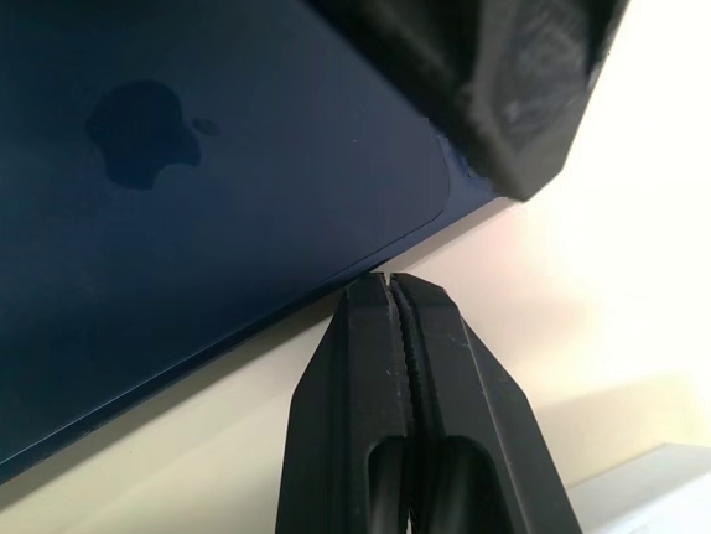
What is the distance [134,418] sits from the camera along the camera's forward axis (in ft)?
0.27

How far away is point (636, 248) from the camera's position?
5.06 inches

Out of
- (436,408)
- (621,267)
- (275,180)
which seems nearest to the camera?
(436,408)

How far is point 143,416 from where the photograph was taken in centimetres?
8.3

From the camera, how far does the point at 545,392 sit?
4.36 inches

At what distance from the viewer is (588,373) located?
0.376 ft

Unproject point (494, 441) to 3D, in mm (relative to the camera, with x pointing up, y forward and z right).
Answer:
(-21, 59, 17)

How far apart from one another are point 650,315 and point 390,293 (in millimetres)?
79

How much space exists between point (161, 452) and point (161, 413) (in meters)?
0.01

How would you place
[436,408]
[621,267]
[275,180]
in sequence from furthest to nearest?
[621,267]
[275,180]
[436,408]

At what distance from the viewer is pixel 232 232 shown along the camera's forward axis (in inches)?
3.42

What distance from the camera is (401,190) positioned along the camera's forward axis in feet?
0.33

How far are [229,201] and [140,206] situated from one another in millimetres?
15

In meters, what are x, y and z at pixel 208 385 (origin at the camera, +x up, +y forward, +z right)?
(-0.021, 0.085, -0.026)

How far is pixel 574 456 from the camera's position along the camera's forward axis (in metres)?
0.11

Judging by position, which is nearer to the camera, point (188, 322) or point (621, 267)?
point (188, 322)

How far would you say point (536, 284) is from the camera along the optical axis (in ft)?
0.38

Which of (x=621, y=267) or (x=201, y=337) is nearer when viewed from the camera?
(x=201, y=337)

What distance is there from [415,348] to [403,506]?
0.066 feet

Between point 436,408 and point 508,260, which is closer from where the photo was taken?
point 436,408

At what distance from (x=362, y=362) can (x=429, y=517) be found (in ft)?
0.07

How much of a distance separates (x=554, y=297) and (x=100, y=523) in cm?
10.3

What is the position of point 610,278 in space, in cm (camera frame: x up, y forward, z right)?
(-0.3, 12.2, 6.3)
